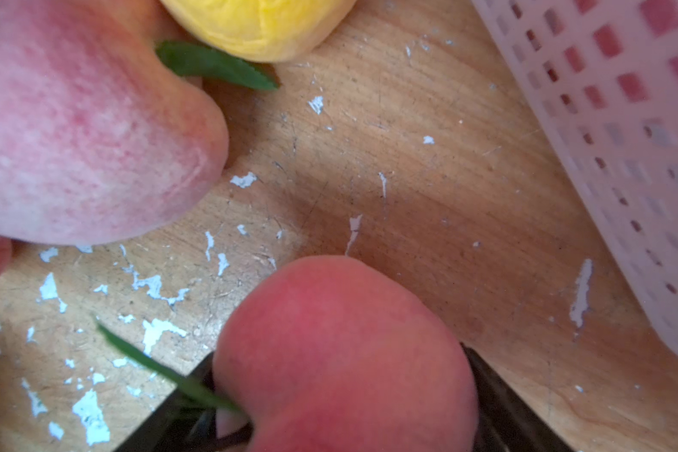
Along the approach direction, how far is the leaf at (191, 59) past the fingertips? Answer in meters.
0.038

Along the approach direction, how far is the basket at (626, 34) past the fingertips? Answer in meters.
0.007

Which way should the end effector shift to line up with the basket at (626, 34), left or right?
right

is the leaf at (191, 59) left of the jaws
Yes

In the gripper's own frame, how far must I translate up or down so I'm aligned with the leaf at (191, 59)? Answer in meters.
up 0.084

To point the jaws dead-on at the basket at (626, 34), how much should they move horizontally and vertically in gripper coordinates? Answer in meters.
right 0.059; up 0.090

